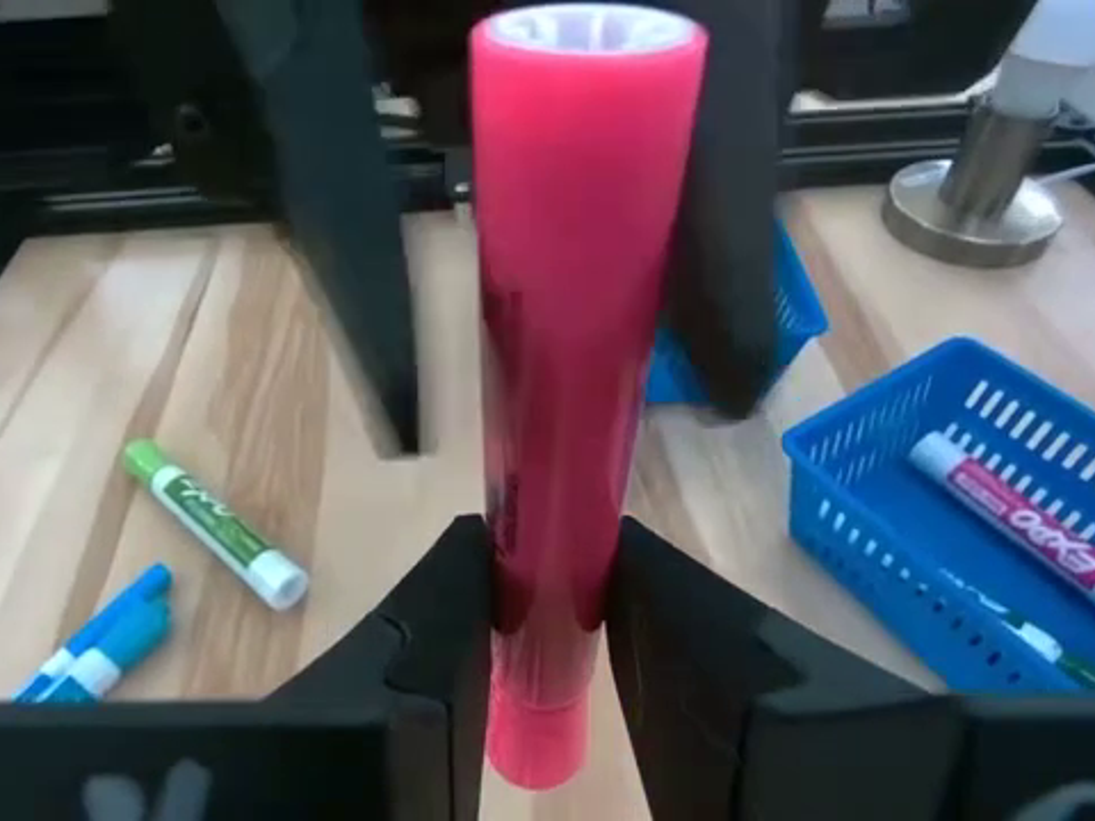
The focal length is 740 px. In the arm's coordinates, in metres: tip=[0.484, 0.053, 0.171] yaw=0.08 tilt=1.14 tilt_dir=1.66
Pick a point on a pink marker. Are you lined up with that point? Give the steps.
Pink marker: pixel (569, 343)
Going straight down, the gripper lands at: (547, 540)
Offset right in the picture ≈ -0.001 m
Offset up in the picture ≈ -0.013 m (measured in the arm's xy plane; from this camera angle, the point appears above the landing spot)
Picture right, in the arm's axes = (cos(yaw), sin(yaw)) = (cos(0.08), sin(0.08)) = (0.997, 0.080)
Picture up, in the arm's axes = (-sin(yaw), cos(yaw)) = (-0.080, 0.997)
Move = offset right × picture right + offset up × picture up = -0.001 × (0.997, 0.080) + (-0.013) × (-0.080, 0.997) = (0.000, -0.013) m
New position = tip + move = (0.484, 0.053) + (0.000, -0.013) = (0.484, 0.040) m
Distance to move = √(0.000² + (-0.013)²) = 0.013 m
Lined up (within 0.02 m)? 0.013 < 0.02, so yes
